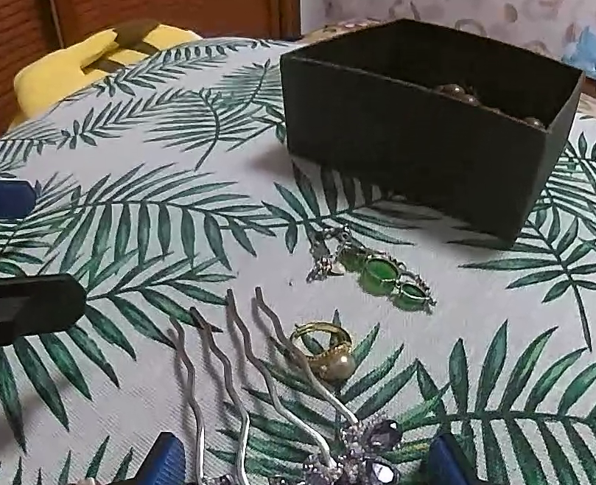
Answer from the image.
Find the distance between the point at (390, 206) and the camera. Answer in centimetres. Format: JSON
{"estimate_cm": 20.5}
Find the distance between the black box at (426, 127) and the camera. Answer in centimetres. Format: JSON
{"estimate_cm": 18.0}
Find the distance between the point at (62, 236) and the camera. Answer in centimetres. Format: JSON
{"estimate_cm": 20.4}
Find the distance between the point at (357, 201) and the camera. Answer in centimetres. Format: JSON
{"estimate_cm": 20.9}
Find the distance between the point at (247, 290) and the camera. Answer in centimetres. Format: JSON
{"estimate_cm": 16.9}
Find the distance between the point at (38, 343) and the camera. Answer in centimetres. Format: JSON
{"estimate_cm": 15.3}
